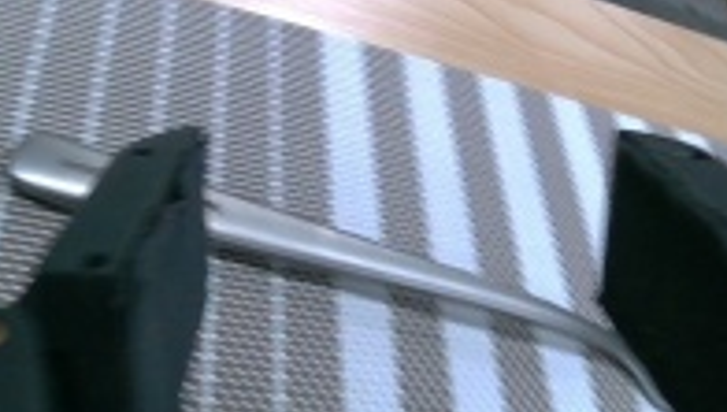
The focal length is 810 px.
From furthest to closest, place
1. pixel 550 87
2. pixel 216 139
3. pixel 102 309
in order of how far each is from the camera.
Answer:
1. pixel 550 87
2. pixel 216 139
3. pixel 102 309

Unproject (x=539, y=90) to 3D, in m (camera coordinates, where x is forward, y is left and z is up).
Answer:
(0.223, -0.048, 0.032)

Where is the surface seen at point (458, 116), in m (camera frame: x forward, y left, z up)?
(0.202, -0.023, 0.023)

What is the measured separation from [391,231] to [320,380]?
39 millimetres

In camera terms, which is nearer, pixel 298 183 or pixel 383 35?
pixel 298 183

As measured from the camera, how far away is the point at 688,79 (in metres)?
0.260

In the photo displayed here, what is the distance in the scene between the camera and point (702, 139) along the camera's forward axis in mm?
243

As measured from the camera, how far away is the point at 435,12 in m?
0.224

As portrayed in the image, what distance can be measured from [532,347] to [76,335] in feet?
0.390

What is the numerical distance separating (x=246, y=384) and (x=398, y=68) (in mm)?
95

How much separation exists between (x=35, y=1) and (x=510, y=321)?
12.1 cm

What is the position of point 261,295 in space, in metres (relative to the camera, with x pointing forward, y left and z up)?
(0.150, 0.019, -0.016)

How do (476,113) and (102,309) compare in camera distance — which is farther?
(476,113)

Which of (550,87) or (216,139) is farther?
(550,87)

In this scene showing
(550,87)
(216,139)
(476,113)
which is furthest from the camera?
(550,87)

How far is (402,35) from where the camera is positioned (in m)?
0.212

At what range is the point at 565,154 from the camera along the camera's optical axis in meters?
0.212

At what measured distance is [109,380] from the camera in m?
0.072

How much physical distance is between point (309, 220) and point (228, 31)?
0.053 metres

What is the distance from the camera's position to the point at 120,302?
6.9 centimetres

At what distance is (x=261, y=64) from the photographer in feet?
0.601

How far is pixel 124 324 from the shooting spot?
7.0 cm
